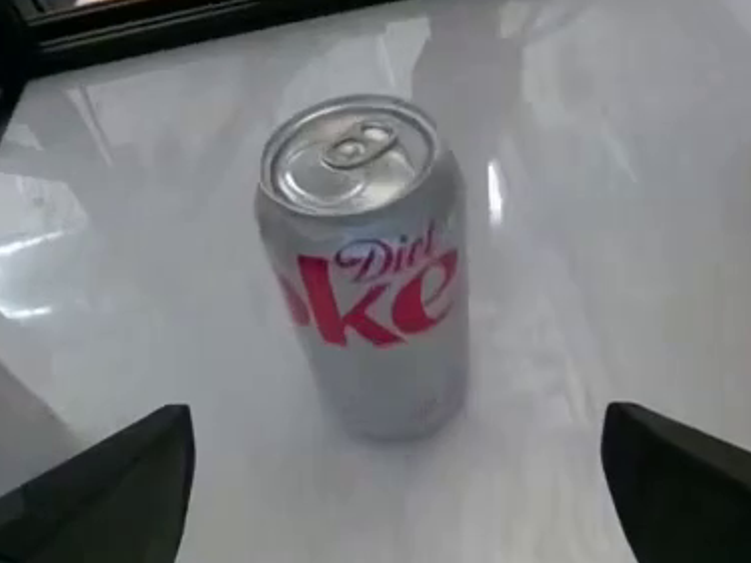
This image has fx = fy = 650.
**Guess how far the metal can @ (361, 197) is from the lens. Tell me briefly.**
Depth: 17.8 centimetres.

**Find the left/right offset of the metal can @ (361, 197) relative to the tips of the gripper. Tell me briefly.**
Probably 0.5 centimetres to the left.

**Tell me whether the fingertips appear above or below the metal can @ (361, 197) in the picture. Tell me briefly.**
The fingertips appear below the metal can @ (361, 197) in the picture.

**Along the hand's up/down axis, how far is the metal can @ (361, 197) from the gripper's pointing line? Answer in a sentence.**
I'd say 2.8 centimetres up.

